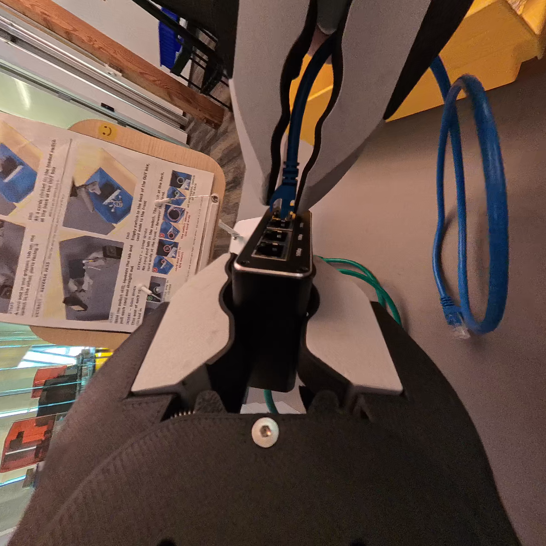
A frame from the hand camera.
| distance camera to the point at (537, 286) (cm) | 19 |
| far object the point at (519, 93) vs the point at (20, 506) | point at (20, 506) |
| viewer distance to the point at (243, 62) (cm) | 9 |
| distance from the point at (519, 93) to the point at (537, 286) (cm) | 18 |
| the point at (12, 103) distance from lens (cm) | 325 |
